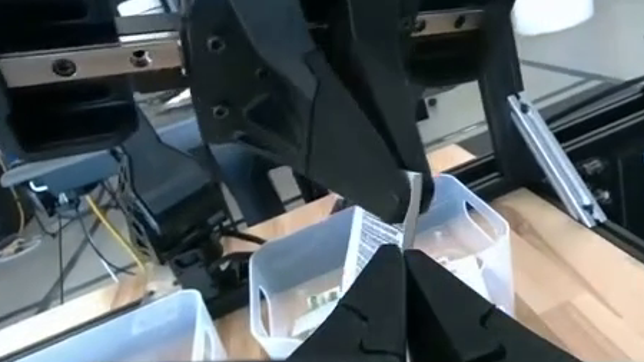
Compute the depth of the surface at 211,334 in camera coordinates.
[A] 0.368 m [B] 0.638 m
[A] 0.368 m

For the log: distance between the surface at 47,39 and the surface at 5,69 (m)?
0.014 m

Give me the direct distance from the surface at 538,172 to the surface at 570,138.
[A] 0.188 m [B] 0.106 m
[B] 0.106 m

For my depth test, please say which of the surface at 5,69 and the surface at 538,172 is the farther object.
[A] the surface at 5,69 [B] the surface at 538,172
[B] the surface at 538,172

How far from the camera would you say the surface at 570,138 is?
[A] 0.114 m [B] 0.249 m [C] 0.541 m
[C] 0.541 m

